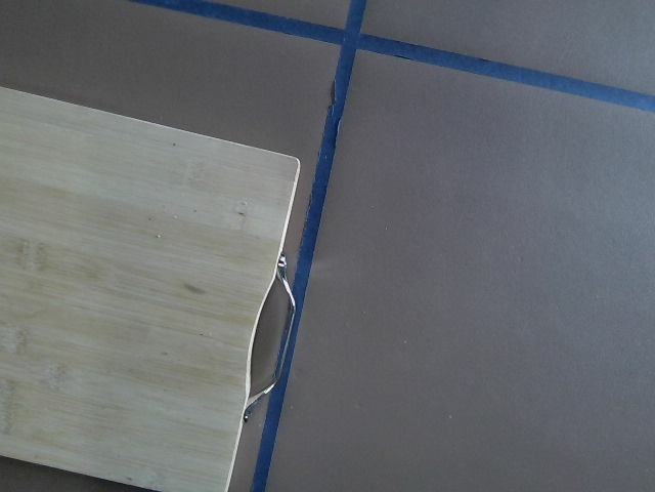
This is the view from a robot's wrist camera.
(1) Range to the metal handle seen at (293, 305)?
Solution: 32.6 cm
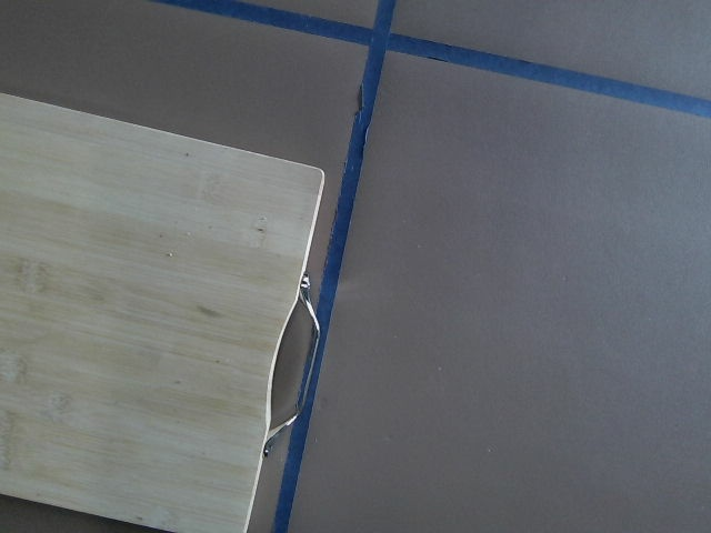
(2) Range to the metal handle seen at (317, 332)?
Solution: 32.5 cm
